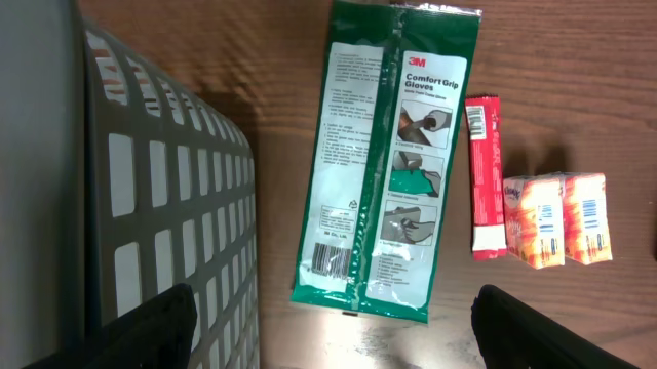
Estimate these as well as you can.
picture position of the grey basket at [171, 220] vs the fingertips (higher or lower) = higher
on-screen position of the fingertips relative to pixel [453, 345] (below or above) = above
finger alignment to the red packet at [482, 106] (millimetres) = right: 144 and up: 1
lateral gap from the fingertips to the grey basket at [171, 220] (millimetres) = left: 70
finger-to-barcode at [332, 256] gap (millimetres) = 235
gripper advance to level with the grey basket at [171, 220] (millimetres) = 54
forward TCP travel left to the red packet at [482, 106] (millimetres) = 246
